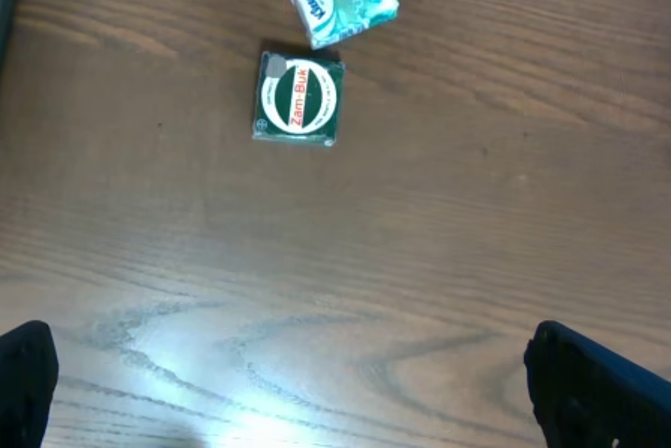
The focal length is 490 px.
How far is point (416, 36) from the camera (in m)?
0.40
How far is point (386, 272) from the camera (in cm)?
38.4
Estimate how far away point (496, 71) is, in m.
0.40
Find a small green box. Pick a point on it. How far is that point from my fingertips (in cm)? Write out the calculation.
Where the fingertips would meet: pixel (283, 351), depth ≈ 9.5 cm
Small green box: pixel (302, 80), depth ≈ 36.3 cm
Forward = object depth - fingertip depth = 36.3 - 9.5 = 26.8 cm
Right of the fingertips ≈ 1.2 cm
Down from the fingertips ≈ -10.7 cm
Distance = √(forward² + right² + down²) = √(26.8² + 1.2² + (-10.7)²) = 28.9 cm
